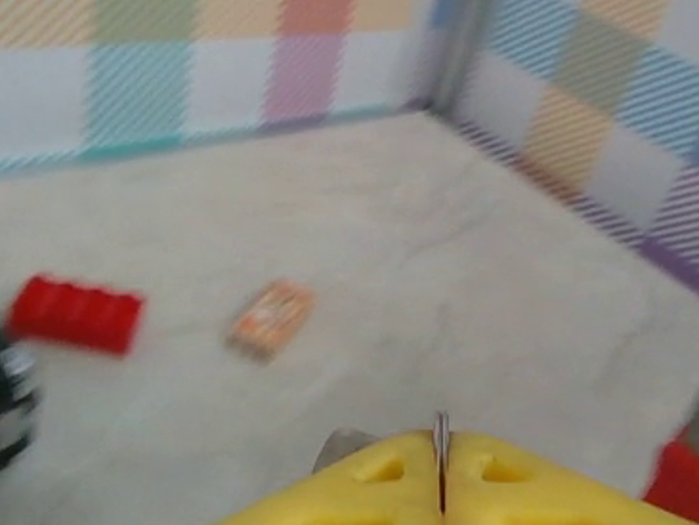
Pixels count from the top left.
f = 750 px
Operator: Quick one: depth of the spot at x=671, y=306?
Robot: approx. 62.4 cm
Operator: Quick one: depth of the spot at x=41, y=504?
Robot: approx. 35.8 cm
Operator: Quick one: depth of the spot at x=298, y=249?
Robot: approx. 56.2 cm
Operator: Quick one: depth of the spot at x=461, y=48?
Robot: approx. 84.3 cm
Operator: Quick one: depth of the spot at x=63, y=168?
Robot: approx. 57.0 cm
